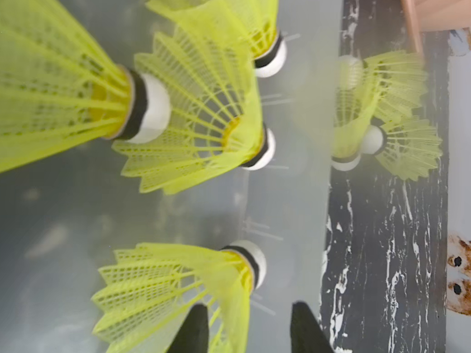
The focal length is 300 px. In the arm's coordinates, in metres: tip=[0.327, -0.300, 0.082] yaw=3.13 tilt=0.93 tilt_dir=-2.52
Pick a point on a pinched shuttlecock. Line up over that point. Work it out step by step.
Pinched shuttlecock: pixel (160, 279)
Where the gripper would land: (154, 271)
Offset right in the image ≈ 0.004 m
Offset up in the image ≈ -0.005 m
Image right, in the arm's axes = (cos(yaw), sin(yaw)) = (cos(3.13), sin(3.13)) = (-1.000, 0.012)
Image up, in the arm's axes = (-sin(yaw), cos(yaw)) = (-0.012, -1.000)
Move = offset right · image right + offset up · image up = 0.004 · (-1.000, 0.012) + (-0.005) · (-0.012, -1.000) = (-0.004, 0.005) m
Goal = tip + move = (0.327, -0.300) + (-0.004, 0.005) = (0.323, -0.295) m
Distance to move = √((-0.004)² + 0.005²) = 0.006 m
Lined up before the move (within 0.02 m)? 0.006 < 0.02, so yes
